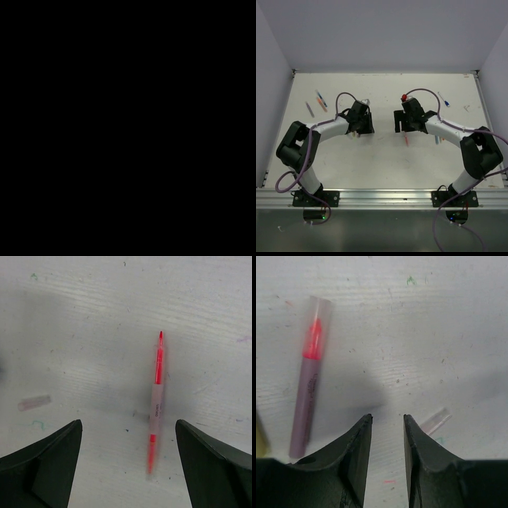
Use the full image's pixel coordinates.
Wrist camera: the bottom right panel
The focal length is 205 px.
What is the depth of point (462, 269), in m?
0.160
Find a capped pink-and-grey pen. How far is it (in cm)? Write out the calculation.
Location: (308, 398)
Opposite edges: (295, 458), (321, 298)
Apparent size = √((321 - 295)² + (458 - 298)²) = 162 px
Real size ≈ 11.7 cm
Depth = focal length × real size / apparent size = 205 × 11.7 / 162 = 14.8 cm
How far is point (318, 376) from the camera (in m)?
0.145
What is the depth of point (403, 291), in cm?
14.9
